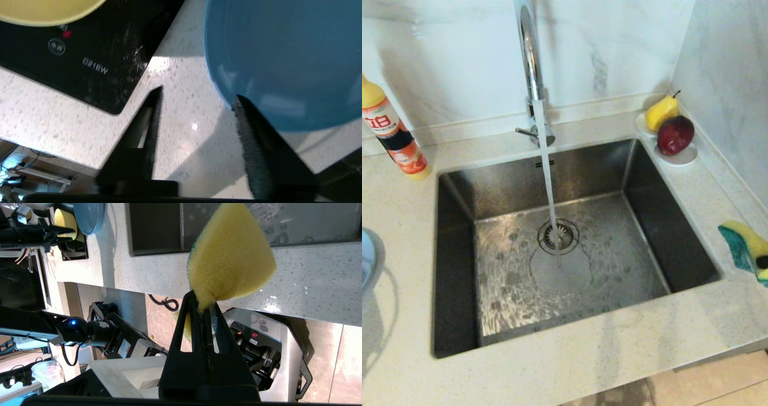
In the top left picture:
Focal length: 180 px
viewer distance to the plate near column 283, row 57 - 17.7 centimeters
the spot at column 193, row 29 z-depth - 16.4 centimeters
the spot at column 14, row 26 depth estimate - 15.1 centimeters
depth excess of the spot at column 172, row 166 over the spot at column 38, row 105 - 6.2 centimeters
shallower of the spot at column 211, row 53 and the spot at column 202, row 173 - the spot at column 211, row 53
